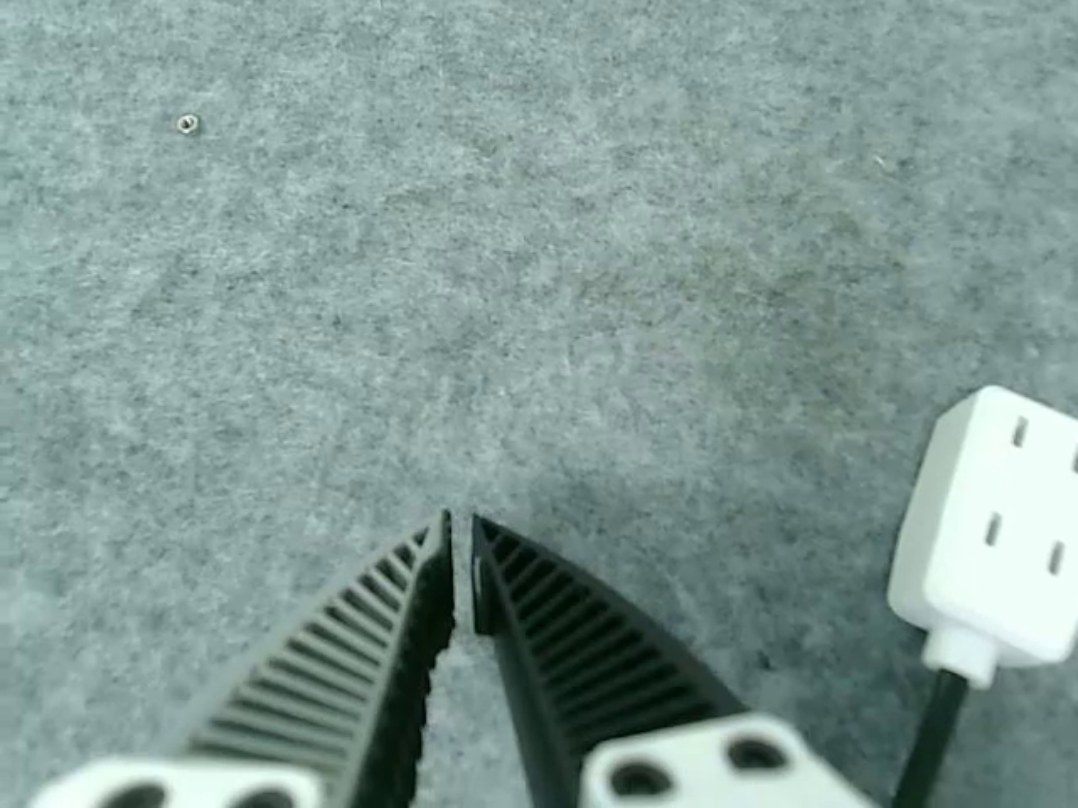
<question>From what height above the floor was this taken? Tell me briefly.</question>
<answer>The camera is 16.4 cm above the floor.</answer>
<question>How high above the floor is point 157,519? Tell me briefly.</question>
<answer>Measured up from the floor, point 157,519 is at 0.0 cm.</answer>
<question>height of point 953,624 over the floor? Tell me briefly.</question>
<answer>Point 953,624 is 1.9 cm above the floor.</answer>
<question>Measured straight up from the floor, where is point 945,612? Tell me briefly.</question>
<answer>Point 945,612 is 2.0 cm above the floor.</answer>
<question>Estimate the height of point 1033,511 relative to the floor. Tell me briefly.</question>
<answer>Point 1033,511 is 2.1 cm above the floor.</answer>
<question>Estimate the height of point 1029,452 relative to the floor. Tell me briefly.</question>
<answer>Point 1029,452 is 2.1 cm above the floor.</answer>
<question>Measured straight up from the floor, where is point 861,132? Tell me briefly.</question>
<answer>Relative to the floor, the height of point 861,132 is 0.0 cm.</answer>
